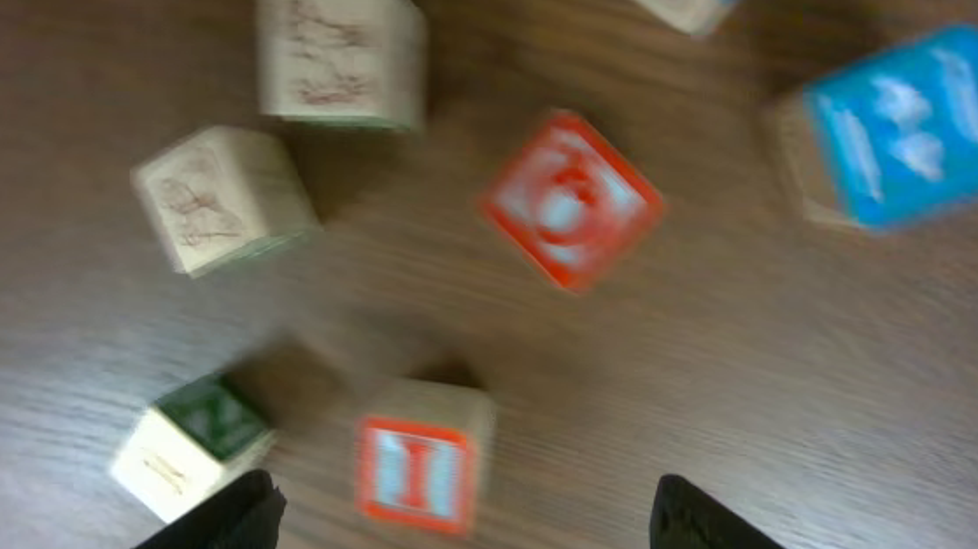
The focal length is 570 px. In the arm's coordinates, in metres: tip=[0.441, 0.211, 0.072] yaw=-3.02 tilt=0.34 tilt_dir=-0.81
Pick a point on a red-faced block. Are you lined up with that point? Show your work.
Red-faced block: at (568, 200)
Where the gripper would land: (517, 369)
Gap right in the picture ~ 0.014 m
Gap up in the picture ~ 0.050 m
Picture right, in the arm's axes = (cos(yaw), sin(yaw)) = (cos(-3.02), sin(-3.02)) = (-0.993, -0.121)
Picture up, in the arm's axes = (-sin(yaw), cos(yaw)) = (0.121, -0.993)
Move = gap right * picture right + gap up * picture up = 0.014 * (-0.993, -0.121) + 0.050 * (0.121, -0.993) = (-0.008, -0.051) m
Goal = tip + move = (0.441, 0.211) + (-0.008, -0.051) = (0.433, 0.160) m
Length of the move = sqrt((-0.008)**2 + (-0.051)**2) = 0.052 m
Lined up (within 0.02 m)? 0.052 >= 0.02, so no
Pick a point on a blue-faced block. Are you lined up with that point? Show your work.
Blue-faced block: at (896, 123)
Where the gripper would land: (517, 369)
Gap right in the picture ~ 0.078 m
Gap up in the picture ~ 0.065 m
Picture right, in the arm's axes = (cos(yaw), sin(yaw)) = (cos(-3.02), sin(-3.02)) = (-0.993, -0.121)
Picture up, in the arm's axes = (-sin(yaw), cos(yaw)) = (0.121, -0.993)
Move = gap right * picture right + gap up * picture up = 0.078 * (-0.993, -0.121) + 0.065 * (0.121, -0.993) = (-0.070, -0.074) m
Goal = tip + move = (0.441, 0.211) + (-0.070, -0.074) = (0.371, 0.137) m
Length of the move = sqrt((-0.070)**2 + (-0.074)**2) = 0.102 m
Lined up (within 0.02 m)? 0.102 >= 0.02, so no
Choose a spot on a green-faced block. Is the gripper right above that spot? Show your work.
Green-faced block: at (191, 444)
Where the gripper would land: (517, 369)
Gap right in the picture ~ -0.092 m
Gap up in the picture ~ -0.021 m
Picture right, in the arm's axes = (cos(yaw), sin(yaw)) = (cos(-3.02), sin(-3.02)) = (-0.993, -0.121)
Picture up, in the arm's axes = (-sin(yaw), cos(yaw)) = (0.121, -0.993)
Move = gap right * picture right + gap up * picture up = -0.092 * (-0.993, -0.121) + (-0.021) * (0.121, -0.993) = (0.089, 0.032) m
Goal = tip + move = (0.441, 0.211) + (0.089, 0.032) = (0.530, 0.243) m
Length of the move = sqrt(0.089**2 + 0.032**2) = 0.095 m
Lined up (within 0.02 m)? 0.095 >= 0.02, so no
